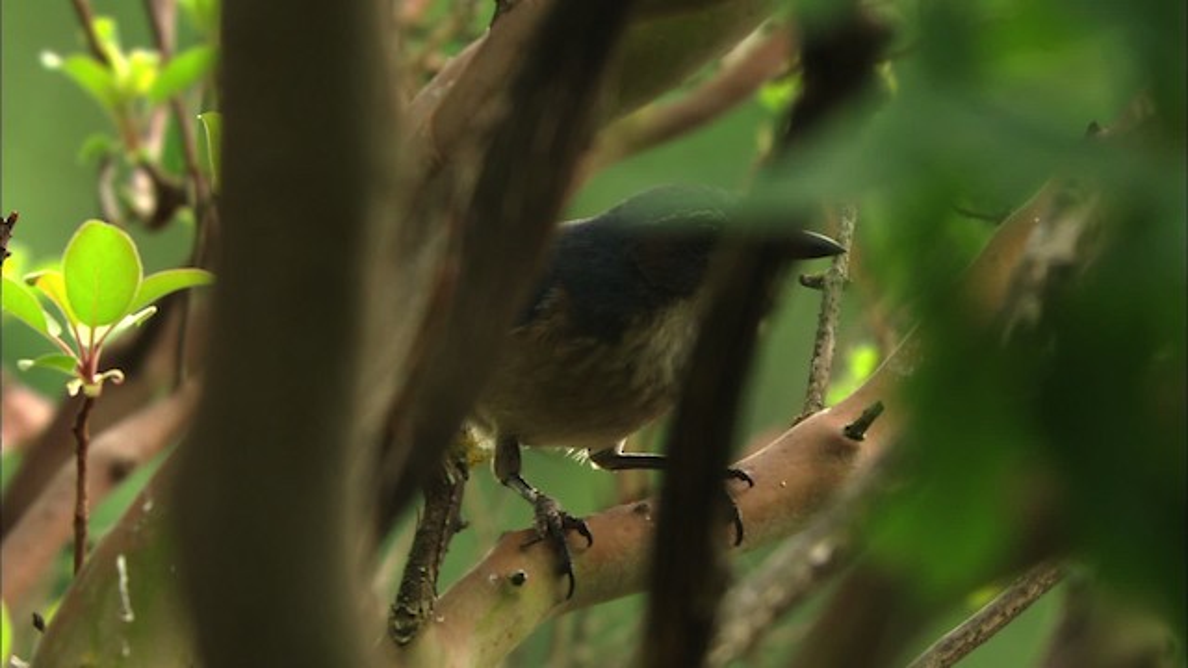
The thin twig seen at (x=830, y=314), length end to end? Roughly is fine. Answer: Around 0.07 m.
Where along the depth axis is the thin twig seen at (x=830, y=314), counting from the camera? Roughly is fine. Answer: Around 1.03 m.
